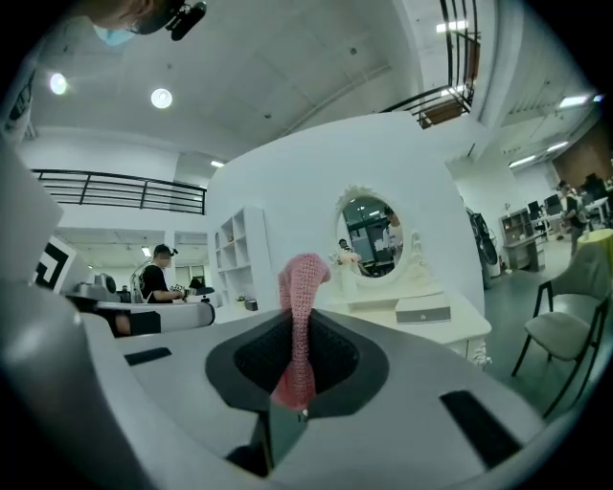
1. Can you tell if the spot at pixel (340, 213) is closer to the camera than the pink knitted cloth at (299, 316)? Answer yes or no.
No
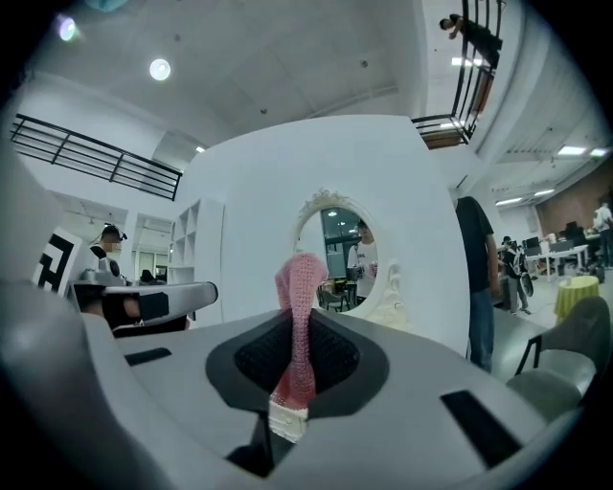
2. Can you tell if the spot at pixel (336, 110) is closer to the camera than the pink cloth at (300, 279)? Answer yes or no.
No
